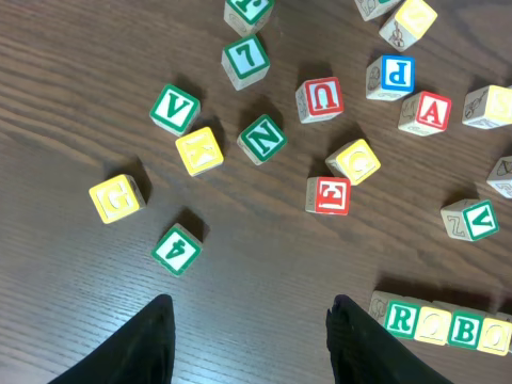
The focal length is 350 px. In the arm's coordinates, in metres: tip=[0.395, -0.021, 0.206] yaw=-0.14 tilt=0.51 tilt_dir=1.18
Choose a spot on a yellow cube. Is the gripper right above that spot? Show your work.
Yellow cube: pixel (116, 197)
Spot straight below the gripper: (213, 238)
Error right in the image ≈ -0.077 m
Error up in the image ≈ 0.035 m
Image right, in the arm's axes = (cos(yaw), sin(yaw)) = (cos(-0.14), sin(-0.14)) = (0.990, -0.140)
Image up, in the arm's axes = (-sin(yaw), cos(yaw)) = (0.140, 0.990)
Move = error right * image right + error up * image up = -0.077 * (0.990, -0.140) + 0.035 * (0.140, 0.990) = (-0.071, 0.045) m
Target = tip + move = (0.395, -0.021) + (-0.071, 0.045) = (0.324, 0.024) m
Length of the move = sqrt((-0.071)^2 + 0.045^2) = 0.084 m
Lined up (within 0.02 m)? 0.084 >= 0.02, so no
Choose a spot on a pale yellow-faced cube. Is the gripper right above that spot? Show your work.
Pale yellow-faced cube: pixel (197, 144)
Spot straight below the gripper: (213, 238)
Error right in the image ≈ -0.016 m
Error up in the image ≈ 0.078 m
Image right, in the arm's axes = (cos(yaw), sin(yaw)) = (cos(-0.14), sin(-0.14)) = (0.990, -0.140)
Image up, in the arm's axes = (-sin(yaw), cos(yaw)) = (0.140, 0.990)
Move = error right * image right + error up * image up = -0.016 * (0.990, -0.140) + 0.078 * (0.140, 0.990) = (-0.005, 0.079) m
Target = tip + move = (0.395, -0.021) + (-0.005, 0.079) = (0.390, 0.058) m
Length of the move = sqrt((-0.005)^2 + 0.079^2) = 0.079 m
Lined up (within 0.02 m)? 0.079 >= 0.02, so no
